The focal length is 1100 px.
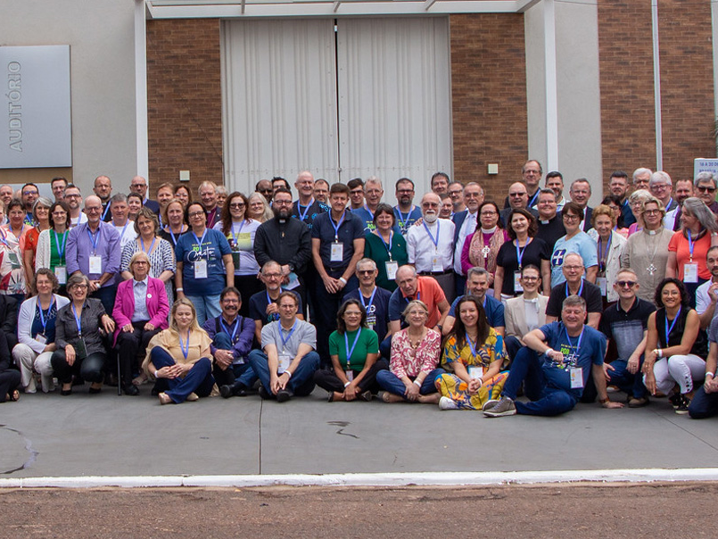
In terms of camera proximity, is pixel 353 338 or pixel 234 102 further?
pixel 234 102

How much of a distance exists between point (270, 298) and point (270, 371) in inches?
34.3

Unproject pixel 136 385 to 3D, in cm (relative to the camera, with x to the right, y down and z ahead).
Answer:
(-226, 117, 1104)

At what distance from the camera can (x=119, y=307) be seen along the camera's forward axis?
35.8ft

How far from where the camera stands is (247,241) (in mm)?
11407

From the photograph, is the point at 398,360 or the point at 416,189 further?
the point at 416,189

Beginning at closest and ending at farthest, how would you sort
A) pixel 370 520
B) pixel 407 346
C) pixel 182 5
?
pixel 370 520
pixel 407 346
pixel 182 5

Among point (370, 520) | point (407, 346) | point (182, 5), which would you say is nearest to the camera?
point (370, 520)

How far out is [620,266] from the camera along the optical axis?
10767 mm

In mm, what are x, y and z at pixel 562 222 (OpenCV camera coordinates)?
(2002, -472, 11302)

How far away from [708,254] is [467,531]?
4833 mm

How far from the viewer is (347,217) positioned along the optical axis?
11.5m

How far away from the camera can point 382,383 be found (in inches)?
406

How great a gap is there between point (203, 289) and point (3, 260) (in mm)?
2109

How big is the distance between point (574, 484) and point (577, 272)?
3.17 metres

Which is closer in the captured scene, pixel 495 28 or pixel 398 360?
pixel 398 360

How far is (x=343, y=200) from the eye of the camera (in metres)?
11.4

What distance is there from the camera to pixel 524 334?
1022cm

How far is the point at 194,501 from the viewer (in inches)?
264

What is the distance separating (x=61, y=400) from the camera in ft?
34.3

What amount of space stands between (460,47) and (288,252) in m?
7.34

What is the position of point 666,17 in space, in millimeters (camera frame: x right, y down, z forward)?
(4847, -4014, 18130)

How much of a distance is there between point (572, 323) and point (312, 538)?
15.4 feet
